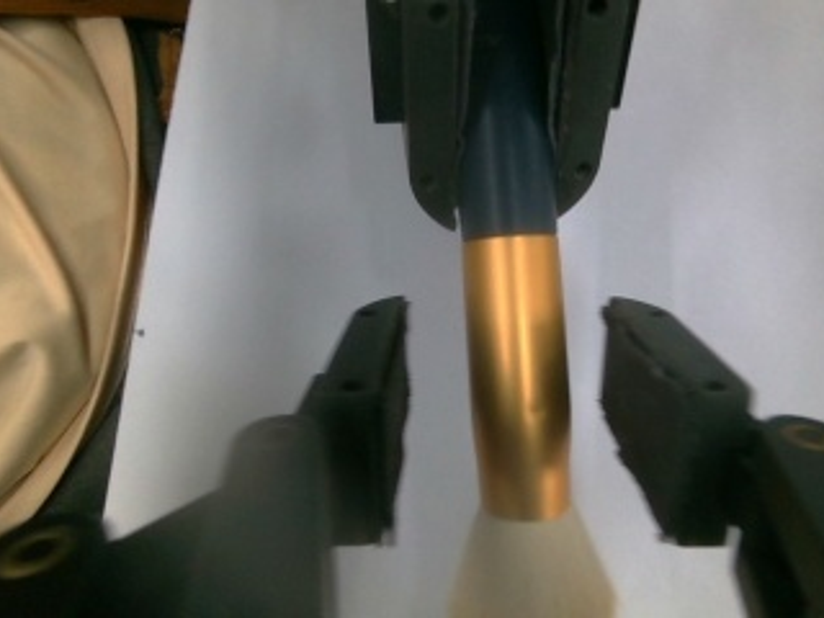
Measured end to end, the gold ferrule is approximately 0.044 m.
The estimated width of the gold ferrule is 0.014 m.
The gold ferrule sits 0.083 m from the camera.
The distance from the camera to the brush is 0.087 m.
